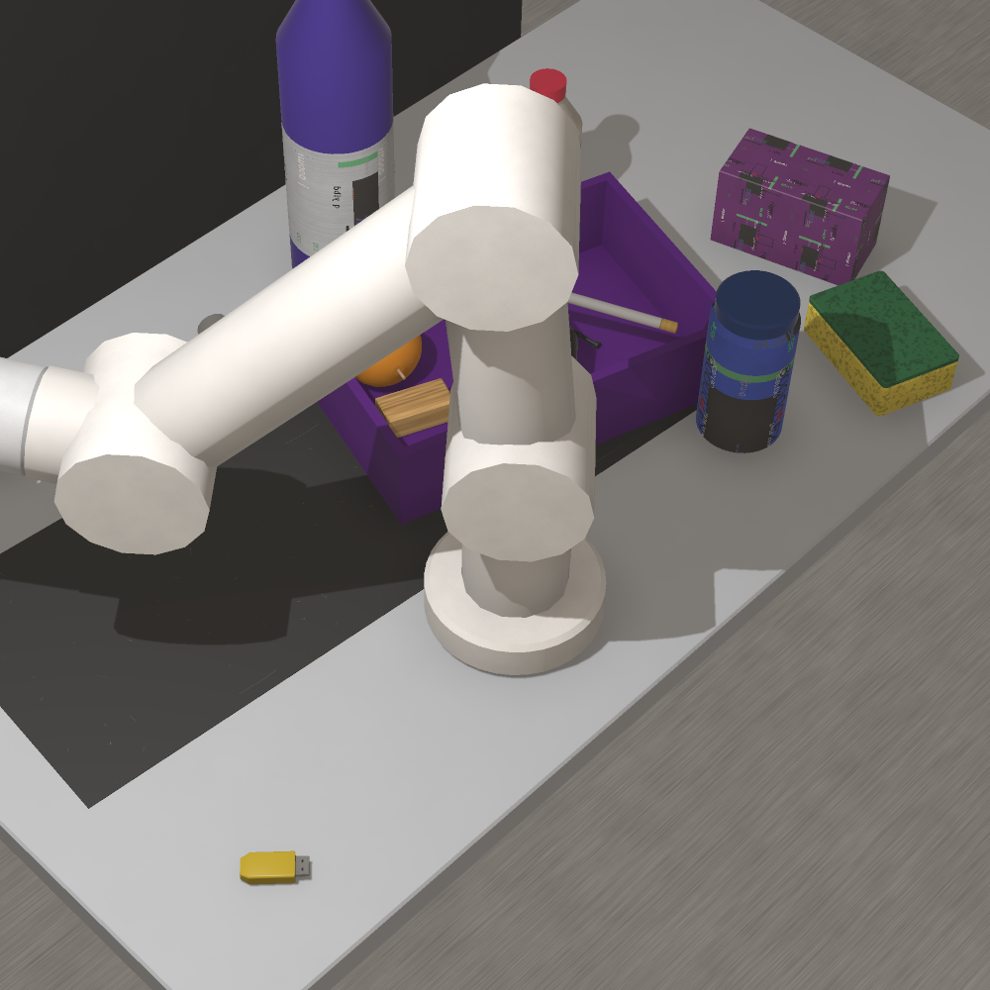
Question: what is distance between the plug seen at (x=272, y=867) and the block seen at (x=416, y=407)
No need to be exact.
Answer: 0.4 m

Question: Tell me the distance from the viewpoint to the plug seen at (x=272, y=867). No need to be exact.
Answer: 1.4 m

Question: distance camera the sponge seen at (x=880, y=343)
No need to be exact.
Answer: 1.7 m

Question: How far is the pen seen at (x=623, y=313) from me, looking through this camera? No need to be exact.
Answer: 1.7 m

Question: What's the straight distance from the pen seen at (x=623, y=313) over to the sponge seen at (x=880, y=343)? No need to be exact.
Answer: 0.2 m

